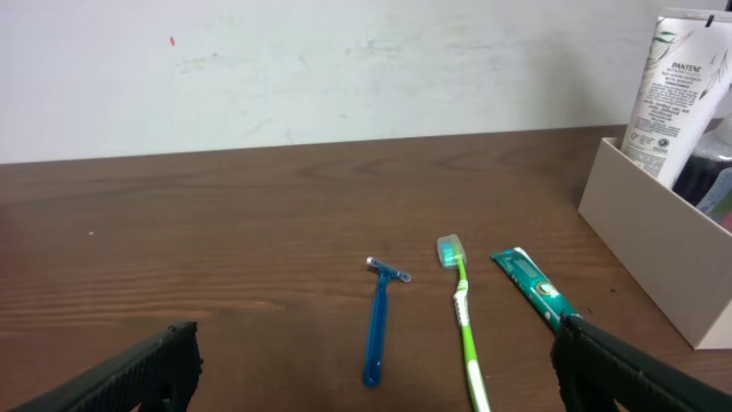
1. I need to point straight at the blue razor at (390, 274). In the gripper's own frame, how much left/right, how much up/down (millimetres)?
To line the gripper up with the blue razor at (390, 274) in its own frame, it should move 21 millimetres right and 138 millimetres down.
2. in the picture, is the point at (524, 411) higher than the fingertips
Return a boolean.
False.
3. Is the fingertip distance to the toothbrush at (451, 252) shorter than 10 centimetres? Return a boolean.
False
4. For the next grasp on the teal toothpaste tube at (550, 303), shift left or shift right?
For the teal toothpaste tube at (550, 303), it's right.
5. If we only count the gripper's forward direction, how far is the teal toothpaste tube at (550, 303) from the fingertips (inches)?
The teal toothpaste tube at (550, 303) is 6.4 inches ahead.
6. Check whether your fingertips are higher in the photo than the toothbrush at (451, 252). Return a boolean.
False.
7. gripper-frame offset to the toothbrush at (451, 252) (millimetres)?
The fingertips will meet the toothbrush at (451, 252) after a gripper-frame move of 80 millimetres right, 125 millimetres down and 233 millimetres forward.
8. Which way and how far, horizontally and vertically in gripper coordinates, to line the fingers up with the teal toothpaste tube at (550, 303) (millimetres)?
To line the gripper up with the teal toothpaste tube at (550, 303) in its own frame, it should move 147 millimetres right and 128 millimetres down.
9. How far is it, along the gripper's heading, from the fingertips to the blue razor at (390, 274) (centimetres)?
About 21.5 centimetres.
